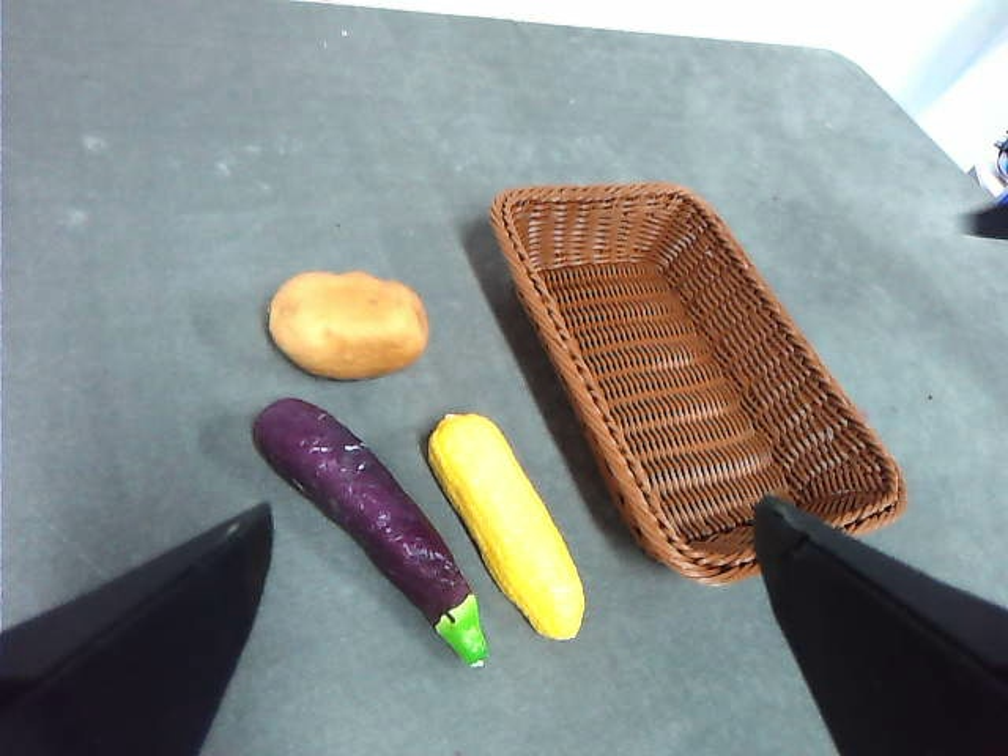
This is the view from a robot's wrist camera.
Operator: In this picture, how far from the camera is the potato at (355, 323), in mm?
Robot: 400mm
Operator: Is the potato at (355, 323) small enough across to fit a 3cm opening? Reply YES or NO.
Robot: NO
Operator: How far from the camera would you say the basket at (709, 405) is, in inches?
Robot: 19.9in
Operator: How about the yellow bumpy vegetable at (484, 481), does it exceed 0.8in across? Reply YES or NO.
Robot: YES
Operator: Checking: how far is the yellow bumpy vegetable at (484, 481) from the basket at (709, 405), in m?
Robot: 0.200m
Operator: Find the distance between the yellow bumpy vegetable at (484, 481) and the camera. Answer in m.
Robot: 0.382m
